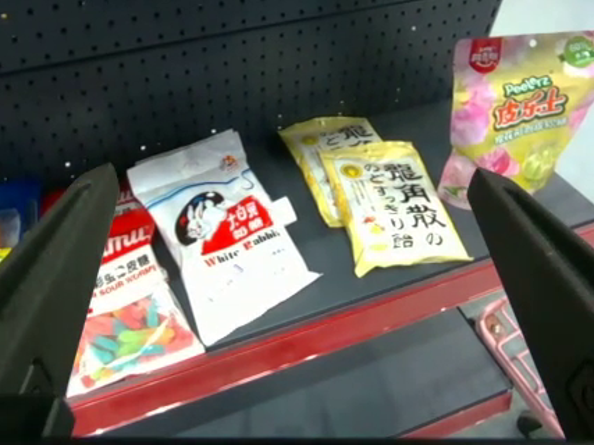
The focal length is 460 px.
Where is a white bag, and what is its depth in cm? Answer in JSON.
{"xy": [202, 195], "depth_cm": 50.2}
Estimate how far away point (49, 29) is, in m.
0.457
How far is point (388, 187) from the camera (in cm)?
54.5
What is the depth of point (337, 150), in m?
0.590
